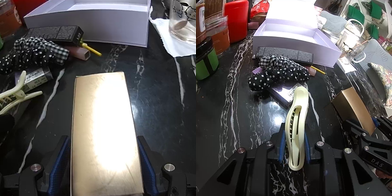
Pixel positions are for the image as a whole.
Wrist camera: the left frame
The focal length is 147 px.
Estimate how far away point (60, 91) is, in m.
0.171
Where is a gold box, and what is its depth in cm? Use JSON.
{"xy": [103, 128], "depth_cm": 9.9}
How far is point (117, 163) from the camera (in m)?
0.086
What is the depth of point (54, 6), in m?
0.287
